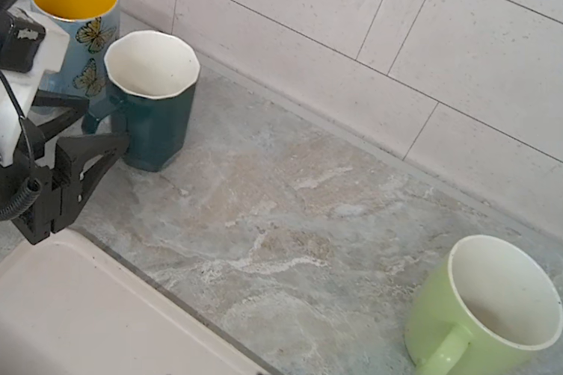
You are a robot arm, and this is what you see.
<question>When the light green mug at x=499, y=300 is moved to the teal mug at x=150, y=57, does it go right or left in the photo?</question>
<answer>Left</answer>
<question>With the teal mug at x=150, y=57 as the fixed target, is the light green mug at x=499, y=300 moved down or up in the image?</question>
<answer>Up</answer>
